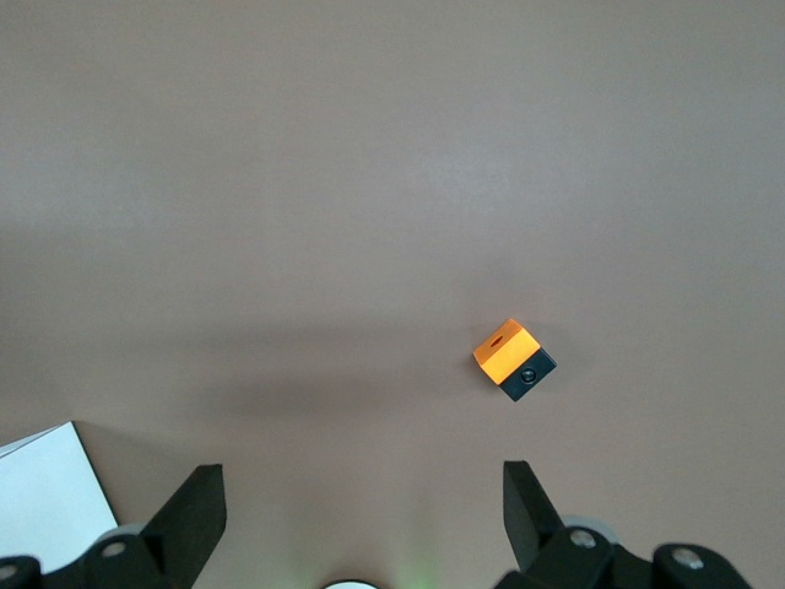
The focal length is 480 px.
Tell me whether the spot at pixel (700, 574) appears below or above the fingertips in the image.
below
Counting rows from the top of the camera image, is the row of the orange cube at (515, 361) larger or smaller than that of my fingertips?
smaller
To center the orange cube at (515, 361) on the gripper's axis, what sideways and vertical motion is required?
0.162 m to the right; 0.068 m down
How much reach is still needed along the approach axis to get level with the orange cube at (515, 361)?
about 0.410 m
